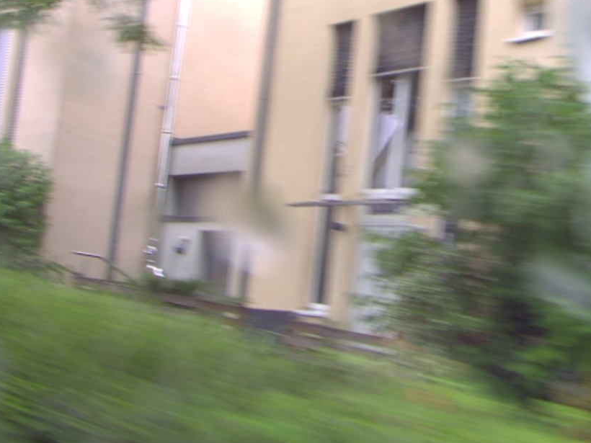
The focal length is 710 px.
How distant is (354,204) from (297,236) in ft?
3.72

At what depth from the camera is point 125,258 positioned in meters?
12.9

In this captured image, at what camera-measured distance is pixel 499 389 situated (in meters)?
5.93

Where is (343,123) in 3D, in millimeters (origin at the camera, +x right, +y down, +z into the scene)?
(841, -1589, 12143)

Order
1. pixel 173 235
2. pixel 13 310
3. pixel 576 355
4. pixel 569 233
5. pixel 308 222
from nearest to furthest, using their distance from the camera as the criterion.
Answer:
1. pixel 13 310
2. pixel 576 355
3. pixel 569 233
4. pixel 308 222
5. pixel 173 235

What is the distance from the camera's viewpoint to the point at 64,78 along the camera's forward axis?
12146mm

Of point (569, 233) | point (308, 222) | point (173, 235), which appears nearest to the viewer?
point (569, 233)

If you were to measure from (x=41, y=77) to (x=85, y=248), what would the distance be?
9.30 ft

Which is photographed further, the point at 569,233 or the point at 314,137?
the point at 314,137

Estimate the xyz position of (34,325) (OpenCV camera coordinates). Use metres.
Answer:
(-1.16, 0.45, 3.37)

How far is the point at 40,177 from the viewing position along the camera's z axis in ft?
38.4

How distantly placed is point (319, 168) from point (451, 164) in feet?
15.5

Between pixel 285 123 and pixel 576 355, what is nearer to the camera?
pixel 576 355

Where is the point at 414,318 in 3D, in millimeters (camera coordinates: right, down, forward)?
(1086, 851, 6332)

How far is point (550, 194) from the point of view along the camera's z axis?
539cm

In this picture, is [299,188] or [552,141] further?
[299,188]

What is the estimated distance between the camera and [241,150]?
11.8 metres

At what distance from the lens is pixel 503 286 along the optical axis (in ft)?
20.0

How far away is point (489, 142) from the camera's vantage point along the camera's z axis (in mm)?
5910

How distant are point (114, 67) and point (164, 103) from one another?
1.07 m

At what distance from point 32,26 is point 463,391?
4517 millimetres

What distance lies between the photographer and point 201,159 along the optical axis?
12.6 meters

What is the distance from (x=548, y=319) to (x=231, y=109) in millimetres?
9806
